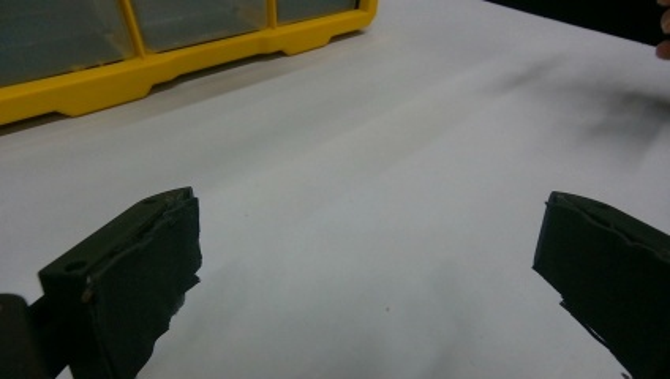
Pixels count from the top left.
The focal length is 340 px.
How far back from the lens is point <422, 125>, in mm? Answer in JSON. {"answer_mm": 264}
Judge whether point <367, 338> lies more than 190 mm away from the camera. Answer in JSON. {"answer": false}
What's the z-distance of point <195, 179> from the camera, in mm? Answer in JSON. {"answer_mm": 203}
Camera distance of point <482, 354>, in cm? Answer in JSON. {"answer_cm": 14.0}
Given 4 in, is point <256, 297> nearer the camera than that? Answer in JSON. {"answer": false}
